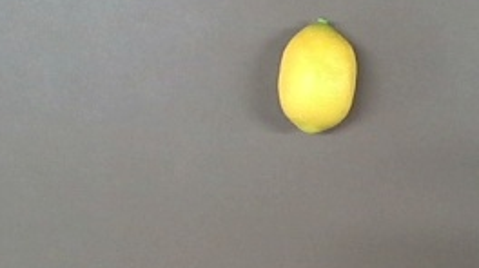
how wide the lemon located at (320, 62) is? Answer in centimeters. Format: JSON

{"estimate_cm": 6.0}

What depth does the camera see the lemon located at (320, 62) at? Answer in centimeters. Format: JSON

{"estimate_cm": 55.1}

Measure the lemon located at (320, 62) for me, longest side. Answer in centimeters. Format: JSON

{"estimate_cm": 8.9}

